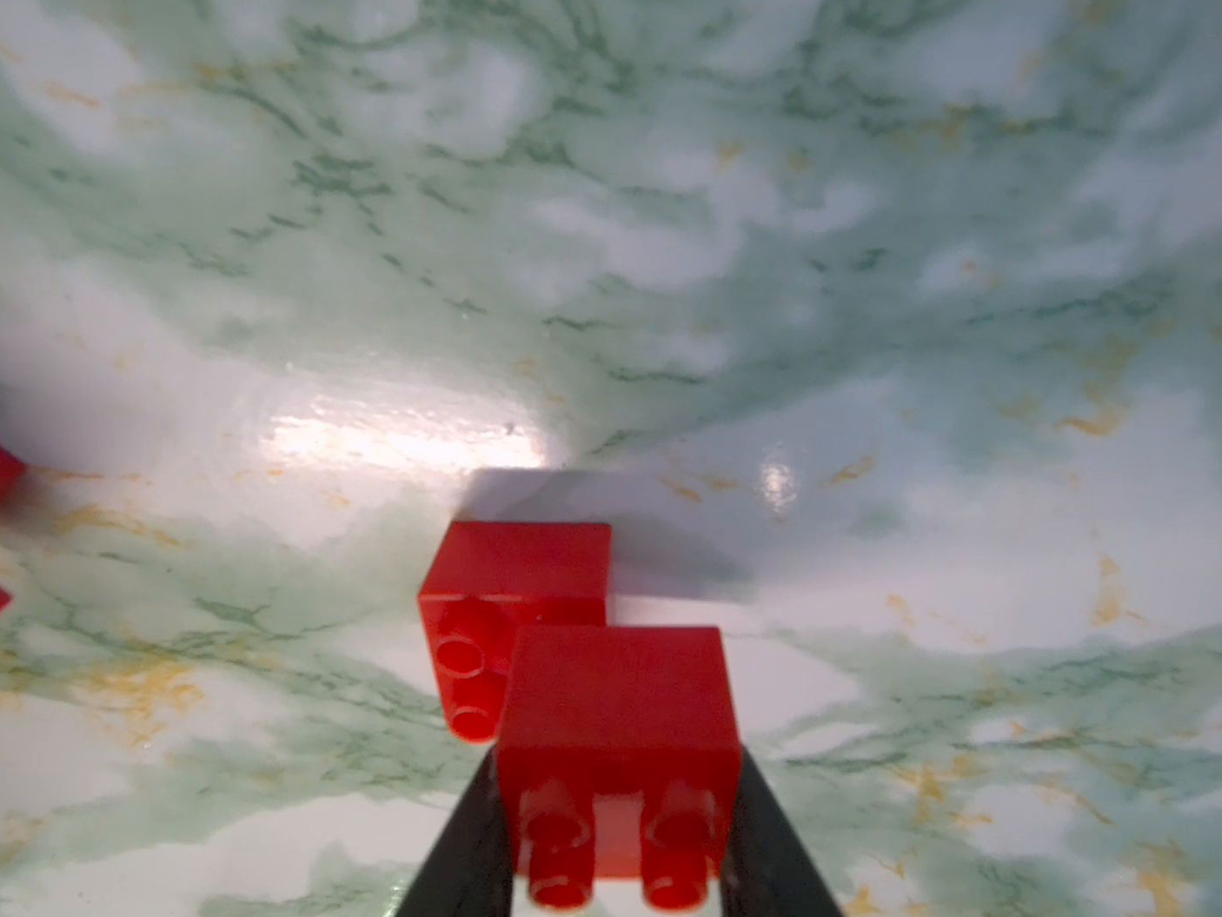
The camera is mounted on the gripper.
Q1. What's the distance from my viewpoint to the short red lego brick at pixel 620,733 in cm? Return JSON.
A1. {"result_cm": 7.3}

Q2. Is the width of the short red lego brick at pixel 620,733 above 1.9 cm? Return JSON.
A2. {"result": true}

